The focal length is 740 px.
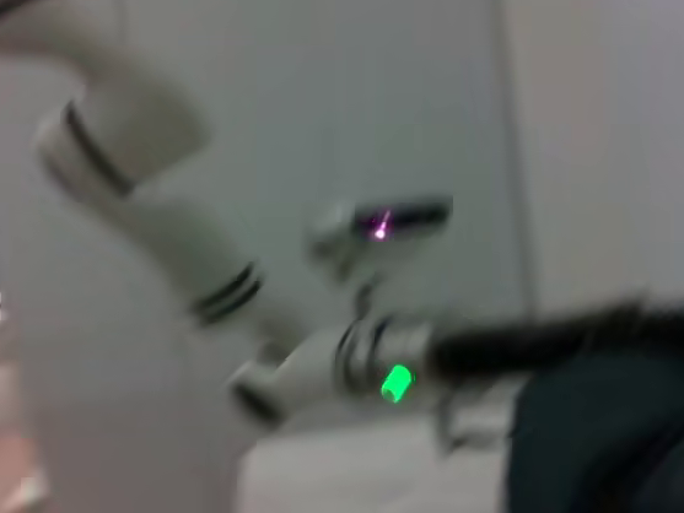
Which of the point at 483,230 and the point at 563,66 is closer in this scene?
the point at 563,66

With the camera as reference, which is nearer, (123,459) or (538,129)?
(538,129)

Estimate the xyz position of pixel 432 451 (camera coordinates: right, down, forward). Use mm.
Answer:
(94, 201, 768)

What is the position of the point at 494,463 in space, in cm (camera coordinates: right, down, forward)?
(14.7, 20.1, 72.1)

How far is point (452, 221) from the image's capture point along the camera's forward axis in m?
1.368

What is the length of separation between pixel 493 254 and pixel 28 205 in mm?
868

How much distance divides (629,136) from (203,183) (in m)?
0.770

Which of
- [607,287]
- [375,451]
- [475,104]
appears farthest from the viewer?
[475,104]

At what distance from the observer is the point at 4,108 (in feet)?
4.367

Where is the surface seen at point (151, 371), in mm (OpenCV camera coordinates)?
(-372, 225, 1454)

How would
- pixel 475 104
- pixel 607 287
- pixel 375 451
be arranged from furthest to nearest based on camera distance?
pixel 475 104 > pixel 607 287 > pixel 375 451

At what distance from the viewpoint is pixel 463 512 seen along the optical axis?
60.8 cm

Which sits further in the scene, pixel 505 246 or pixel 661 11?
pixel 505 246

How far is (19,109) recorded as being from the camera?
1.336m

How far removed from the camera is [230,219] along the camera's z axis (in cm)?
140.3

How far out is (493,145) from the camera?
1.346 meters

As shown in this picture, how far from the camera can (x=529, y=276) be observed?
133.0cm

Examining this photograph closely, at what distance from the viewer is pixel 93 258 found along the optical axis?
143.7cm

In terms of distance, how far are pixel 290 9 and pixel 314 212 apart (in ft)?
1.198

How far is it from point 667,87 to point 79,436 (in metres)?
1.217

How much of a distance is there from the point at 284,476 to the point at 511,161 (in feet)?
2.619

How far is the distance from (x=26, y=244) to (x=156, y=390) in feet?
1.220

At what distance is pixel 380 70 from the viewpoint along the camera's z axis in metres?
1.342
